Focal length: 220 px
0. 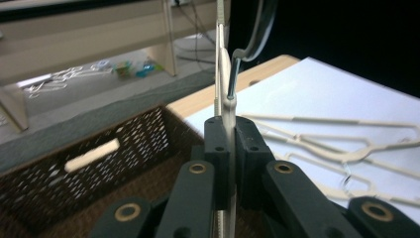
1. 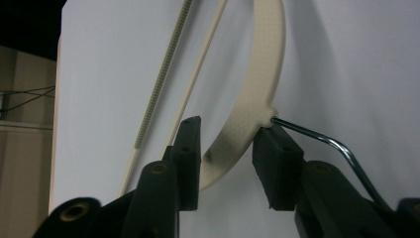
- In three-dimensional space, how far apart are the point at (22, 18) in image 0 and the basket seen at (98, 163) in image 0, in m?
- Approx. 1.23 metres
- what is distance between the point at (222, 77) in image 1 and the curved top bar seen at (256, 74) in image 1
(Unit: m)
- Approx. 0.07 metres
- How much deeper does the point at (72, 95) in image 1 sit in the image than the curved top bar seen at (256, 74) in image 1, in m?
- Approx. 0.25 metres
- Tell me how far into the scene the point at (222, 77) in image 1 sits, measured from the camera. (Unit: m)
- Approx. 0.16 metres
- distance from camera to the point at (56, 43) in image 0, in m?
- Approx. 1.22 metres
